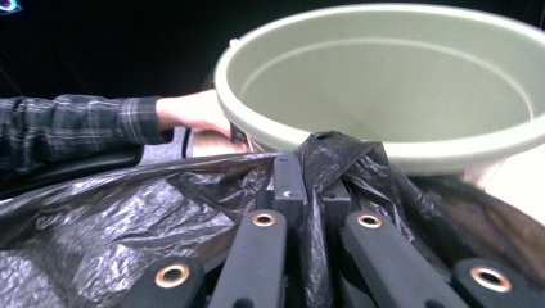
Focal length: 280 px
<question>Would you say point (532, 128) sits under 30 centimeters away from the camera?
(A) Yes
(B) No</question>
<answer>A</answer>
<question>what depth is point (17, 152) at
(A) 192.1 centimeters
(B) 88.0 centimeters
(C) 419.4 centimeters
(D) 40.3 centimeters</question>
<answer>D</answer>
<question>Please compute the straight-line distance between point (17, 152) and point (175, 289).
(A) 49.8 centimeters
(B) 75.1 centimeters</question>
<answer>A</answer>
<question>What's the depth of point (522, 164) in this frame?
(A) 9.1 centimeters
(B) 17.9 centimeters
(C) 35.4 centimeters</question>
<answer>C</answer>
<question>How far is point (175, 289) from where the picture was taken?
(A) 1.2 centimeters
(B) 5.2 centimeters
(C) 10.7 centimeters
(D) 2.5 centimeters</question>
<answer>B</answer>
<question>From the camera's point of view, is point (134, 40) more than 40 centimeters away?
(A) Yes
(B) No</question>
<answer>A</answer>
